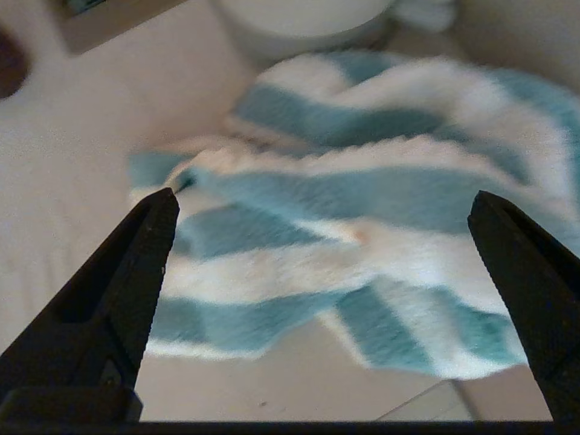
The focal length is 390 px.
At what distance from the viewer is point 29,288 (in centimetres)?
28.2

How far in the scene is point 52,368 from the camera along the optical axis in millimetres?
62

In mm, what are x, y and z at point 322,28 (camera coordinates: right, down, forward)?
(21, -123, 250)

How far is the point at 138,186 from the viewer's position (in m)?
0.27

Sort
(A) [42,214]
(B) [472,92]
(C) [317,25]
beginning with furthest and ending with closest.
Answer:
(A) [42,214], (C) [317,25], (B) [472,92]

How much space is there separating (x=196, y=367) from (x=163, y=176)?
0.425ft

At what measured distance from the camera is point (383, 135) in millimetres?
227

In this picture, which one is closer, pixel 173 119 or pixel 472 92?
pixel 472 92

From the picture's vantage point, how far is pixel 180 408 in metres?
0.25

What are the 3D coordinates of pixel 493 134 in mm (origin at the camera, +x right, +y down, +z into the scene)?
(100, -41, 187)

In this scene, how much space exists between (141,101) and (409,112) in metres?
0.21

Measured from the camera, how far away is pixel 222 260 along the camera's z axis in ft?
0.74

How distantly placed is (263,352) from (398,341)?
0.09m

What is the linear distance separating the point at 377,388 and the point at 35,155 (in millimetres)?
313

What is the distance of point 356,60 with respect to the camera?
25.5 cm

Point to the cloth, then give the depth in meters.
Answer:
(367, 199), 0.198 meters

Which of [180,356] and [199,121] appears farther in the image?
[199,121]

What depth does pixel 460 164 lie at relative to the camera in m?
0.16
